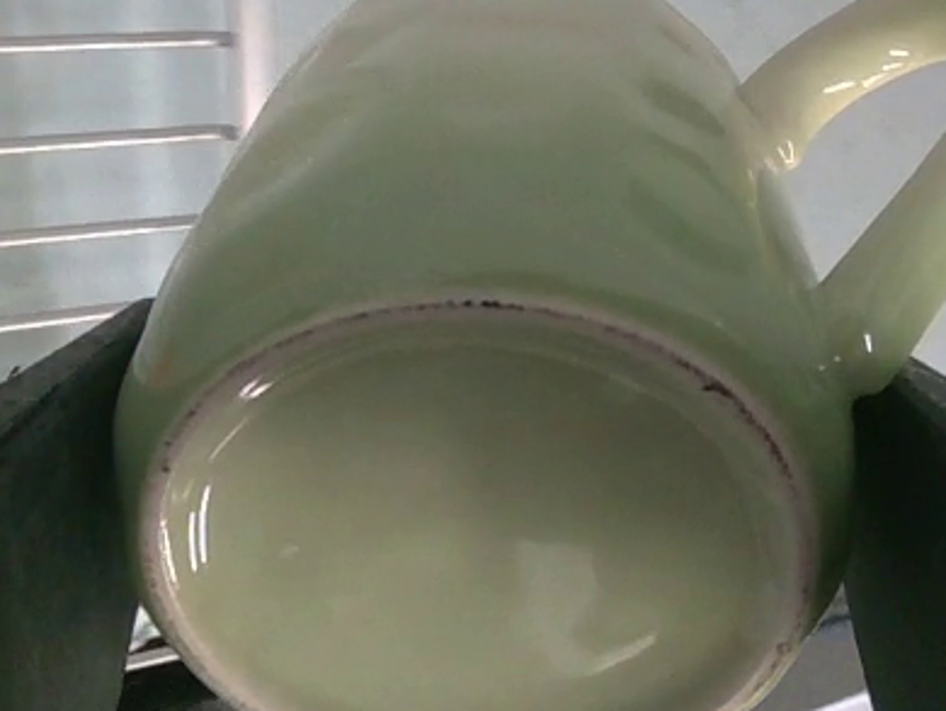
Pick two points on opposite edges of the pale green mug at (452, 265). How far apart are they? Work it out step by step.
True size ≈ 7.2 cm
Edges: (233, 163), (852, 452)
Apparent size = √((852 - 233)² + (452 - 163)²) = 683 px
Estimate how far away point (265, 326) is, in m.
0.093
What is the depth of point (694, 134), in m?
0.119
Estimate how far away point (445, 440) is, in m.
0.098
